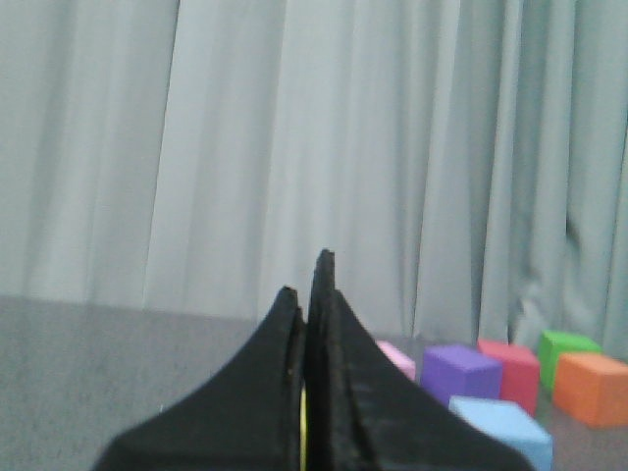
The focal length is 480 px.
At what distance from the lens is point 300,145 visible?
78.5cm

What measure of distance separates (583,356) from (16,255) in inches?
32.50

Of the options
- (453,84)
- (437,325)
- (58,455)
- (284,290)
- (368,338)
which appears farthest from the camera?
(437,325)

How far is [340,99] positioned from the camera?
2.548 feet

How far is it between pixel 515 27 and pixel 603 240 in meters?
0.38

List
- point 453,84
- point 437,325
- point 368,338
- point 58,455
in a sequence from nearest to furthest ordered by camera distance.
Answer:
point 368,338, point 58,455, point 453,84, point 437,325

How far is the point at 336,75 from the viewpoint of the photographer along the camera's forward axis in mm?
774

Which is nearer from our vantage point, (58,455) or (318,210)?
(58,455)

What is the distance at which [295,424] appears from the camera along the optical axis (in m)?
0.08

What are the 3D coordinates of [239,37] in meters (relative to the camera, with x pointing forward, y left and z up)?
(0.780, 0.121, 0.284)

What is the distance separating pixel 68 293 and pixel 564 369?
71.9 cm

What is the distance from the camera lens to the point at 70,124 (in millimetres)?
770

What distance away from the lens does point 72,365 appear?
52.9 cm

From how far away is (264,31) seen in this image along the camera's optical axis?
78.3 centimetres

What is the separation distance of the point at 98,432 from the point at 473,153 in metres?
0.65

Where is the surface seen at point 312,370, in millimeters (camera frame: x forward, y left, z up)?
(112, 1, -36)

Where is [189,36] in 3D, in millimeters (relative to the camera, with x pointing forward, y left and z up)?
(773, 200, 282)

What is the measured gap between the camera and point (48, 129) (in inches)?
30.17

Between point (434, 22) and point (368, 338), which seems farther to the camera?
point (434, 22)

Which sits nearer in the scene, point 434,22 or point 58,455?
point 58,455

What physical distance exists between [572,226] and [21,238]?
2.976 feet

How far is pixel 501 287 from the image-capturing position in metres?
0.80

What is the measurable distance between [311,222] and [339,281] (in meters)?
0.11
